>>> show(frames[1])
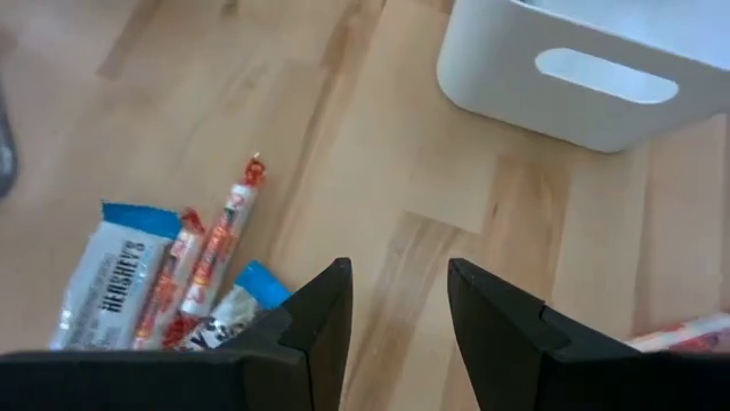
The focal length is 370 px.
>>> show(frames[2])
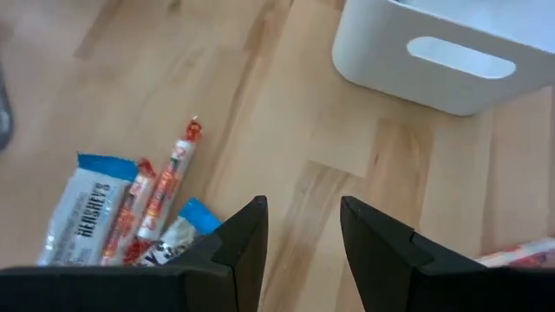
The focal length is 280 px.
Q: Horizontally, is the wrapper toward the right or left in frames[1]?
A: left
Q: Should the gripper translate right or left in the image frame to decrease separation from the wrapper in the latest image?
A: left
